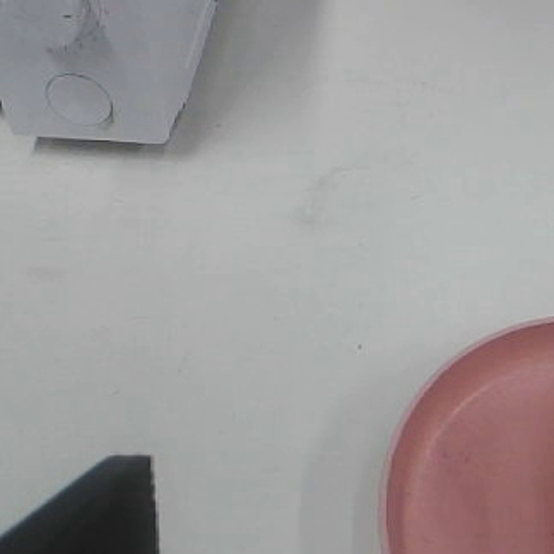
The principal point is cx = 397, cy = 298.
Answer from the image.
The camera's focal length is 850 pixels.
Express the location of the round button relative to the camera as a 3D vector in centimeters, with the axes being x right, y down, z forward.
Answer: (-18.0, -11.2, 48.7)
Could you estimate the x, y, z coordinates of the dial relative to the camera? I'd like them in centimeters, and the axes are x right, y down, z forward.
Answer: (-17.3, -14.4, 42.5)
